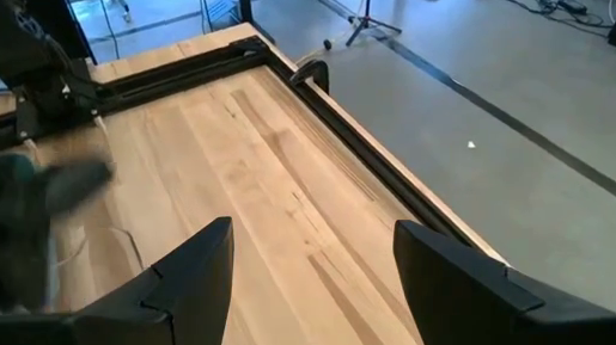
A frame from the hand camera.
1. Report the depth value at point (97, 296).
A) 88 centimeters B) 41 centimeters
B
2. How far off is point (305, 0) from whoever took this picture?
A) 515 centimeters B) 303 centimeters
B
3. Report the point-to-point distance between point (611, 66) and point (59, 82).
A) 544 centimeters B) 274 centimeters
B
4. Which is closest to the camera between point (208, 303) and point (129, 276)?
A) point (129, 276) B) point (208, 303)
B
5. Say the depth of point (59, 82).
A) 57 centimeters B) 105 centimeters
A
